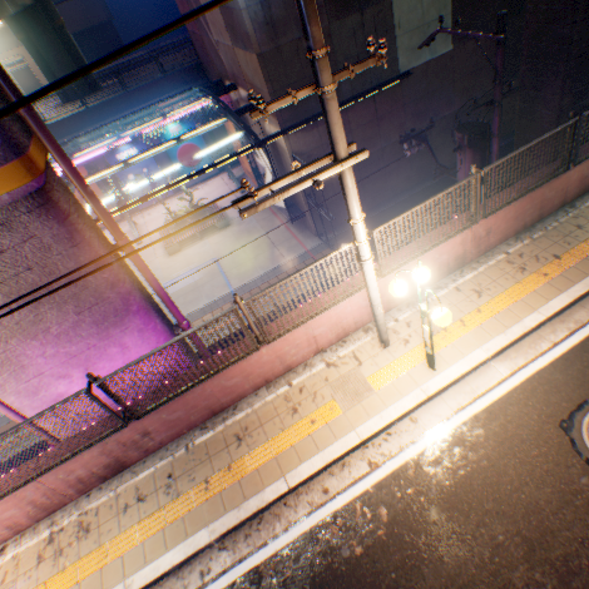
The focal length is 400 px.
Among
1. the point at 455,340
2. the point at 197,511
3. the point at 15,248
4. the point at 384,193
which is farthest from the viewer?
the point at 384,193

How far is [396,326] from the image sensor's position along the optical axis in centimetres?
816

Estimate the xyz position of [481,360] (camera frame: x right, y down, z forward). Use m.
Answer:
(3.38, 1.17, 7.13)

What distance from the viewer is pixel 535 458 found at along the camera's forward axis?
19.9ft

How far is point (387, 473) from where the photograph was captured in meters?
6.58

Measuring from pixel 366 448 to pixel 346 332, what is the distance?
2.24m

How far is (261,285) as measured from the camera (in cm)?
1958

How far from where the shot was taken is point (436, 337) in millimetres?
7705

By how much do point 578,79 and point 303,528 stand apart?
1147 centimetres

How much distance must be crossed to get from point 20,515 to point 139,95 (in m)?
23.8

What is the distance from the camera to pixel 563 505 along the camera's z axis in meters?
5.59

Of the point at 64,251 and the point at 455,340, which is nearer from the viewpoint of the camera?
the point at 64,251

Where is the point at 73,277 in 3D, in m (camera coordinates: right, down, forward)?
(-3.72, -0.31, 6.98)

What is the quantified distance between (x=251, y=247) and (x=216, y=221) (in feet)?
11.0

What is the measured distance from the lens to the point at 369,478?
662 centimetres

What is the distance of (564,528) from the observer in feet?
17.8

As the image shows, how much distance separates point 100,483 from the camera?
25.3ft

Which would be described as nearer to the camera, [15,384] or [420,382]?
[420,382]

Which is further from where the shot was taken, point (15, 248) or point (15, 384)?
point (15, 384)

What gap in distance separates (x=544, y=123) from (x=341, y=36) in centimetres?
931

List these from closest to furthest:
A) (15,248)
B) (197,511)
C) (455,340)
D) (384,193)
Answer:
(15,248), (197,511), (455,340), (384,193)

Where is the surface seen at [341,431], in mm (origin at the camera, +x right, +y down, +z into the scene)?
(830, 2338, 7049)

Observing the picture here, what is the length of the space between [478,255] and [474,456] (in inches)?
170
